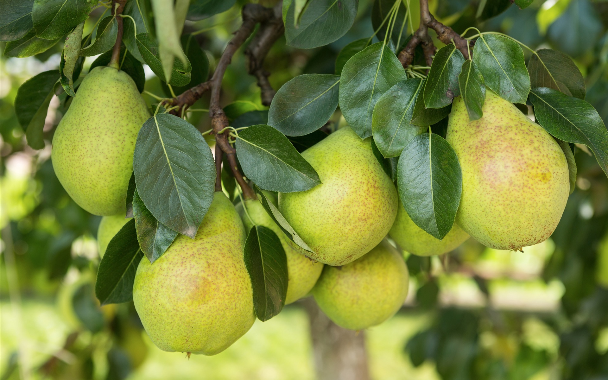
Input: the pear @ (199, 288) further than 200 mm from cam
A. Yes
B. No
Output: A
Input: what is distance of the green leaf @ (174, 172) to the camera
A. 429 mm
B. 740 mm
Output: A
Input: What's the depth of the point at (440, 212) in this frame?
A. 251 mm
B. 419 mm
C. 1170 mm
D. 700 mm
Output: B
